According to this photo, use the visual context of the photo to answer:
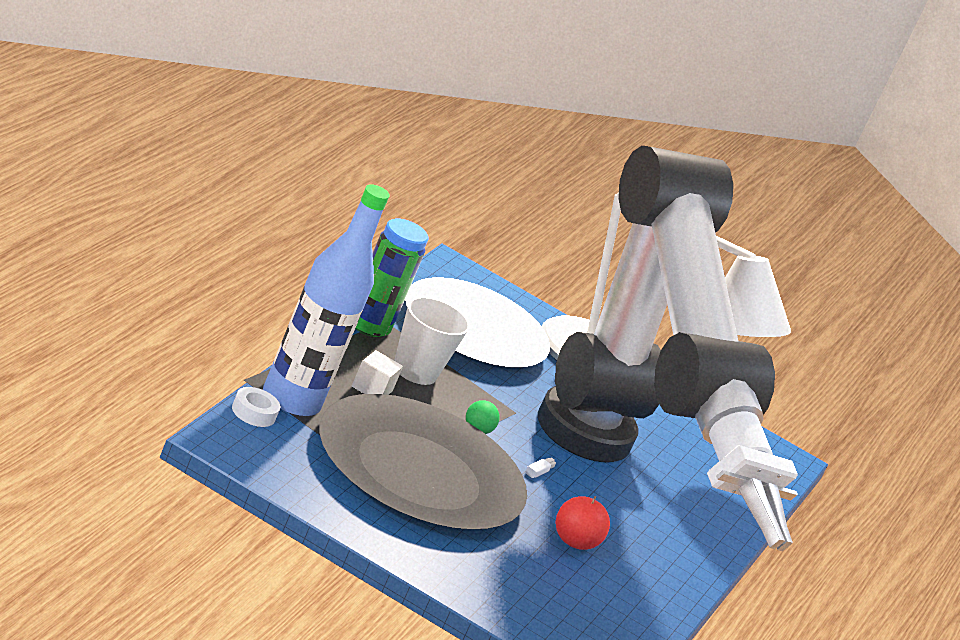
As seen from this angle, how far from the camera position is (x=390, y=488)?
11.284ft

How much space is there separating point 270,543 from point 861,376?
1.89 metres

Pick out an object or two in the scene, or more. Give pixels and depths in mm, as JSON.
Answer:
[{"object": "block", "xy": [377, 374], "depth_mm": 3595}, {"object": "ball", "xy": [483, 416], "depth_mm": 3609}]

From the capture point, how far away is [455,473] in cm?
352.5

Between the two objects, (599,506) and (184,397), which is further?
(184,397)

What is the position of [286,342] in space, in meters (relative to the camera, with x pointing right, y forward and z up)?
(-0.233, 3.486, -0.027)

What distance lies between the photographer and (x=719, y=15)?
7.08m

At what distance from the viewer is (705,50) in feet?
23.40

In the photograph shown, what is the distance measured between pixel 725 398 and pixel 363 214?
1.563 ft

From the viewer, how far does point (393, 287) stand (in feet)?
12.15

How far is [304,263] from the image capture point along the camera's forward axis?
19.281ft

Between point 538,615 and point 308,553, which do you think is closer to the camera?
point 538,615

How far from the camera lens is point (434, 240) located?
6.18 meters

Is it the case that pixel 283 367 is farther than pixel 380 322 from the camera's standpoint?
No

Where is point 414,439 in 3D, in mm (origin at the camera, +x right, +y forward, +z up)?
(-80, 3557, -147)

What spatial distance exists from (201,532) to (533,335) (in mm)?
1220

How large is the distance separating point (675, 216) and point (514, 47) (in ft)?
11.00

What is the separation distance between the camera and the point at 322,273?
3.43m
